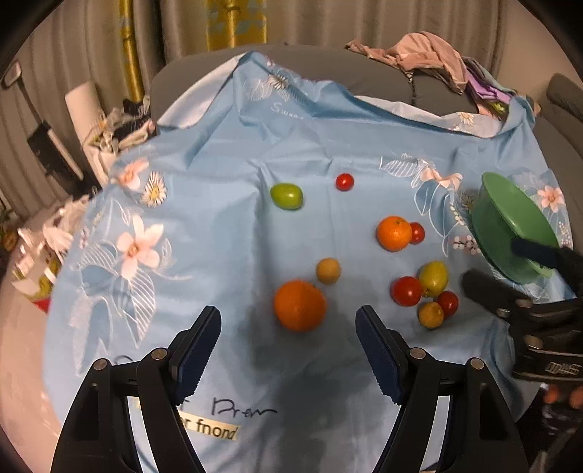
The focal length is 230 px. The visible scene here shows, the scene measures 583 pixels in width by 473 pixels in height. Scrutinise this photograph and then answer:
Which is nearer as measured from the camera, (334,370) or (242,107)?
(334,370)

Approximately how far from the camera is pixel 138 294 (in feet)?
0.65

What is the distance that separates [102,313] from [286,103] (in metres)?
0.57

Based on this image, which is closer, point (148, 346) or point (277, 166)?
point (148, 346)

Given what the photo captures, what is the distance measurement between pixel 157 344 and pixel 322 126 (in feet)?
1.67

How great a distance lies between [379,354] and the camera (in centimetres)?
7.7

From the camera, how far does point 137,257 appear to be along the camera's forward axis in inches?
9.10

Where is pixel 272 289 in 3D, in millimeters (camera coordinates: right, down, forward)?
(-17, 49, 205)

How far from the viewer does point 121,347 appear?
0.16 meters

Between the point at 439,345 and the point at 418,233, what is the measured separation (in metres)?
0.14

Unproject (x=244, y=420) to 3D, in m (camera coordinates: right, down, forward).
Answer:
(-0.035, 0.134, 0.121)

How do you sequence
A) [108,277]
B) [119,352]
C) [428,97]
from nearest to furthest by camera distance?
[119,352], [108,277], [428,97]

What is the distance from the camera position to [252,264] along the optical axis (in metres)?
0.20

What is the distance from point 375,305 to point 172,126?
626 mm

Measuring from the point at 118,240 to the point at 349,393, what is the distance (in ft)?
1.08

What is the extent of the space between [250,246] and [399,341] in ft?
0.54

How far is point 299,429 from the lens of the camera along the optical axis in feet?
0.41

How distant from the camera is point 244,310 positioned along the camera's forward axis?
0.17m

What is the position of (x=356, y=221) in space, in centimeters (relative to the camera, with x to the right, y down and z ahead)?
(8.3, -1.9, 28.1)

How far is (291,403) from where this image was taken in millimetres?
133

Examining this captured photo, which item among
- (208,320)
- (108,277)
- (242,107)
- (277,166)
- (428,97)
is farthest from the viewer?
(428,97)

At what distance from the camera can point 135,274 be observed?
0.21 m

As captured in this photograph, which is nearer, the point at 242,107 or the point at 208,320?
the point at 208,320
